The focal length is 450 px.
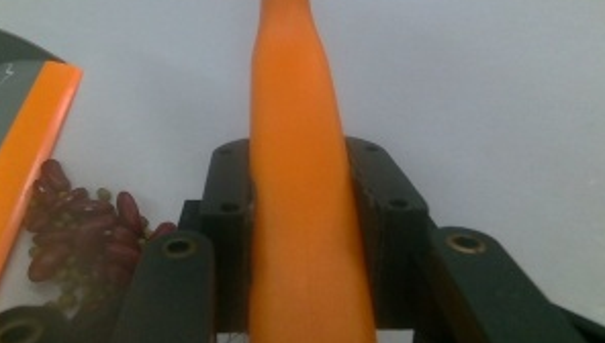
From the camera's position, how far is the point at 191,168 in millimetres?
175

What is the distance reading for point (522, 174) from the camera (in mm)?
196

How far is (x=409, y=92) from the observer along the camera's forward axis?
22.0cm

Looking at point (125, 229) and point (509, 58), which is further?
point (509, 58)

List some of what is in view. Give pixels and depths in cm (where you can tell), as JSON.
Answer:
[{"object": "beans", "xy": [82, 235], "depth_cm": 14.4}, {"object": "orange handle", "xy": [297, 170]}]

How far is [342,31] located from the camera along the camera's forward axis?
0.245m

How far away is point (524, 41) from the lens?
25.9cm

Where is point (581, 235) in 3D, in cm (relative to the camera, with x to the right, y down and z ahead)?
(10.4, 2.4, 18.0)

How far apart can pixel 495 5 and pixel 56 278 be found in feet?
0.920

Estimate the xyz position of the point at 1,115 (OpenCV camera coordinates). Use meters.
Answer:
(-0.131, -0.024, 0.179)

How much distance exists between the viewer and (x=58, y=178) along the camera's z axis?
0.162 metres

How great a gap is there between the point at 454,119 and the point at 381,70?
4.4cm

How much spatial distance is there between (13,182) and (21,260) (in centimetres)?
3.4

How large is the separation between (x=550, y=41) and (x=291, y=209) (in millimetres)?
240

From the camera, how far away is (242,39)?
0.758 feet

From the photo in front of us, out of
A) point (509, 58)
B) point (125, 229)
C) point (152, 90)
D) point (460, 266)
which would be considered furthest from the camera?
point (509, 58)

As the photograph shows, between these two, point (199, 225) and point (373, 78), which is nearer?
point (199, 225)

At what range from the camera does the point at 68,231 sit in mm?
147
